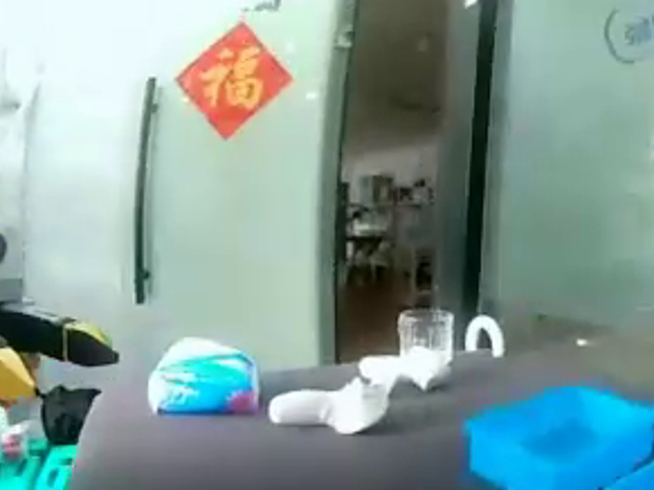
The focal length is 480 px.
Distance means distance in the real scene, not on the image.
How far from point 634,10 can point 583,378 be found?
0.571 metres

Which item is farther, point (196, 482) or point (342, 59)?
point (342, 59)

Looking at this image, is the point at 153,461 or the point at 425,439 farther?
the point at 425,439

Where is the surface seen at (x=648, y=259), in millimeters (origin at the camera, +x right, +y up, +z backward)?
(423, -13, -530)

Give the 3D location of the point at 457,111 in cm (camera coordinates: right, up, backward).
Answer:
(24.6, 27.1, -90.3)

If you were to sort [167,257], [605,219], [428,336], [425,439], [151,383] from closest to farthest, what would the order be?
[425,439]
[151,383]
[605,219]
[428,336]
[167,257]

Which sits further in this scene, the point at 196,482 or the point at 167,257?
the point at 167,257

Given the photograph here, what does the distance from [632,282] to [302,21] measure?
5.170ft

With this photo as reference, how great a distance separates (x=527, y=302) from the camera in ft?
2.528

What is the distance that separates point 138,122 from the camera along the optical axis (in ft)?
5.373

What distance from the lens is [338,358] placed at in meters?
1.835

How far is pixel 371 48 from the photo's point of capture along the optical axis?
1.746 meters

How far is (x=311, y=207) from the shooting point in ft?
5.847

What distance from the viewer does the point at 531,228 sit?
0.762 metres

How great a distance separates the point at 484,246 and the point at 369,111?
1106 mm

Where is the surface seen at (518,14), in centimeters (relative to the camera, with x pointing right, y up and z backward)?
(32.9, 45.6, -79.2)

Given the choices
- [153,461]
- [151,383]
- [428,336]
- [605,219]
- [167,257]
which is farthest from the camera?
[167,257]

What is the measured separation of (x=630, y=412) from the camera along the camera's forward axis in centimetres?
37.2

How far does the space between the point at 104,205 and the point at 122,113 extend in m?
0.328

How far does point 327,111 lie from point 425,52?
438 mm

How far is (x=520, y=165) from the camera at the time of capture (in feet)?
2.588

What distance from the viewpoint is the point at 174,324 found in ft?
5.629

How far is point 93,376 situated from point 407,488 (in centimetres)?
163.5
